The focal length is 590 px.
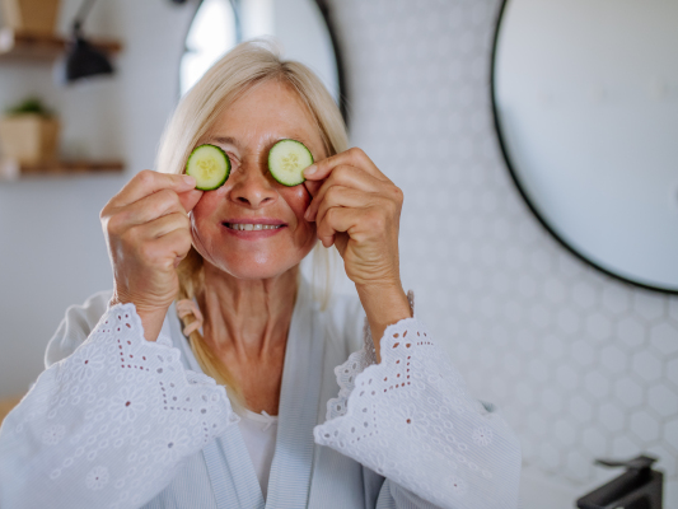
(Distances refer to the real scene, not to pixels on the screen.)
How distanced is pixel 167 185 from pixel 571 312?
3.29 ft

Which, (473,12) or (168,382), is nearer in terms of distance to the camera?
(168,382)

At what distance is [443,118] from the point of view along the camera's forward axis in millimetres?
1681

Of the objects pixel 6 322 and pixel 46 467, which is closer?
pixel 46 467

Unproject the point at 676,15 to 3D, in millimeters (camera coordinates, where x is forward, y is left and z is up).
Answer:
(1193, -676, 478)

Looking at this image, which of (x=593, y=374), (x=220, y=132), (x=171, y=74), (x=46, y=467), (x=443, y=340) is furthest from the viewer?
(x=171, y=74)

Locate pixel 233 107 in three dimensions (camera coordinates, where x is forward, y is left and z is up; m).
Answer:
(1.16, 0.21, 0.29)

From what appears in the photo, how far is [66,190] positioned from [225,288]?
225cm

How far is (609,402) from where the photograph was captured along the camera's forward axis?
1398 millimetres

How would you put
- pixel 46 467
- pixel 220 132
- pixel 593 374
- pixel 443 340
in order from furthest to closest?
1. pixel 443 340
2. pixel 593 374
3. pixel 220 132
4. pixel 46 467

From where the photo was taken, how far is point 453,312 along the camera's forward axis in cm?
172

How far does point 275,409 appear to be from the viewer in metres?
1.25

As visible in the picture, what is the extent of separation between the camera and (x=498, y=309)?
1604 millimetres

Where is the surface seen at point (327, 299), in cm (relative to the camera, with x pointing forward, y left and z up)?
(140, 3, -11)

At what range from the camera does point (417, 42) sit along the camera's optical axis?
1712 mm

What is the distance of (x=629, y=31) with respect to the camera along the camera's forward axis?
4.17 ft

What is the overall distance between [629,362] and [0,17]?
3155 millimetres

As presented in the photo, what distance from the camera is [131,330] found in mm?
949

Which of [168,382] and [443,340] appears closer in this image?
[168,382]

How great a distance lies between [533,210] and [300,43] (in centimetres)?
110

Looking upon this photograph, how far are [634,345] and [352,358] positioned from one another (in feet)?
2.29

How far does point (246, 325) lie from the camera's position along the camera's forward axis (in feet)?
4.37

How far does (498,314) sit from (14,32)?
238 centimetres
